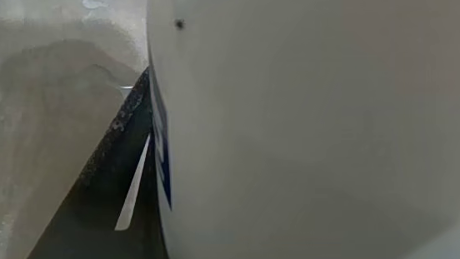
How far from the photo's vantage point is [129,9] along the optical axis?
0.960ft

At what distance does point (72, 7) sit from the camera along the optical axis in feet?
0.945

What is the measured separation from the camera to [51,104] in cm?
27.6

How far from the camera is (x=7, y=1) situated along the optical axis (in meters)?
0.283

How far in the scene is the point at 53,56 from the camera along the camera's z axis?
281mm

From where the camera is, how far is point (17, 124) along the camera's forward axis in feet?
0.889

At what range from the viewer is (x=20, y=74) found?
0.276 metres

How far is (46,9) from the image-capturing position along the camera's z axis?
285 mm

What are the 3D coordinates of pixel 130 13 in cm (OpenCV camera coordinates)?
(-5.4, -6.3, 29.2)

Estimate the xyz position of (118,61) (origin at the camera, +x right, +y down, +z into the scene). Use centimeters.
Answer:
(-5.9, -3.7, 28.6)

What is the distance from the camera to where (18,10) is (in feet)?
0.928

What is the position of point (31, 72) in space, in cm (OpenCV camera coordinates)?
(-10.2, -2.9, 27.8)
